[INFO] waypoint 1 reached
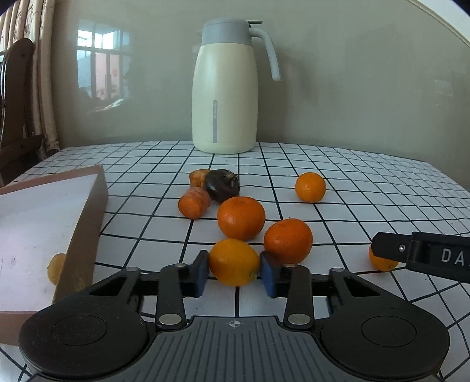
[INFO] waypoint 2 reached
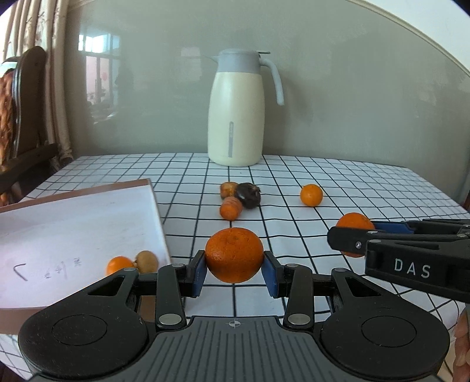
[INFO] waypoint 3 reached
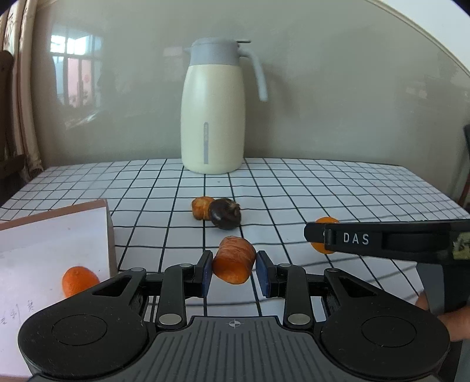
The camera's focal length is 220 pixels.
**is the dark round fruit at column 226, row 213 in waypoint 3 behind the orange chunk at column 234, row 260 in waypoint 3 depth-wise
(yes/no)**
yes

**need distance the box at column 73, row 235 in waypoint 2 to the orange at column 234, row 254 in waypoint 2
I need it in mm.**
252

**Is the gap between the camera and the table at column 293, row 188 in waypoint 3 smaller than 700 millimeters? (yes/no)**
yes

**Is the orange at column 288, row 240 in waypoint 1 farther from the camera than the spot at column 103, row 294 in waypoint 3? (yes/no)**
yes

